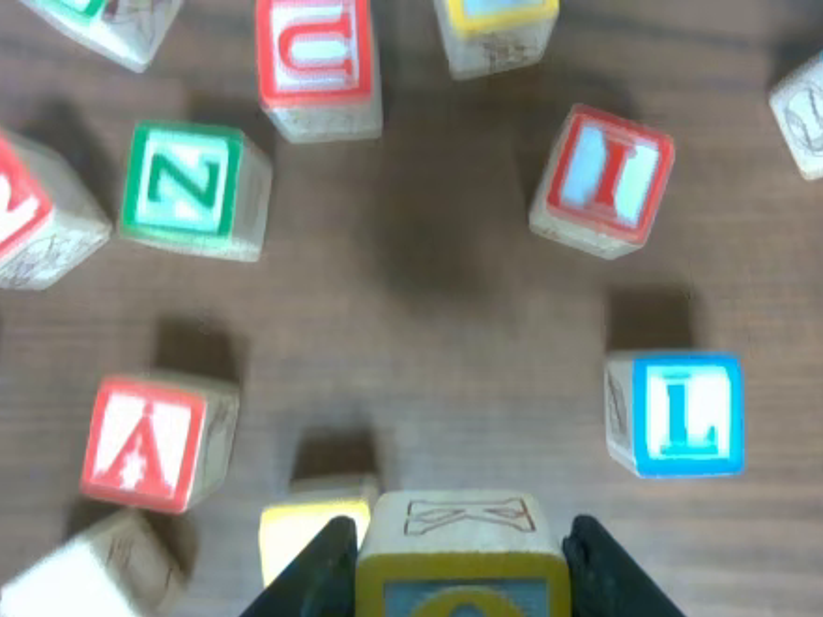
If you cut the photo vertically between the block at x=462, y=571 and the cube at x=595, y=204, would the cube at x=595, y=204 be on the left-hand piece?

no

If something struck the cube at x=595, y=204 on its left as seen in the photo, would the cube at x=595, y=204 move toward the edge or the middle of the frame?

the edge

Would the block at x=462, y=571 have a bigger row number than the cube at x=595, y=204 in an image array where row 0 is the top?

yes

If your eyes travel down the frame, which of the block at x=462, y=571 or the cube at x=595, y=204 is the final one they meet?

the block

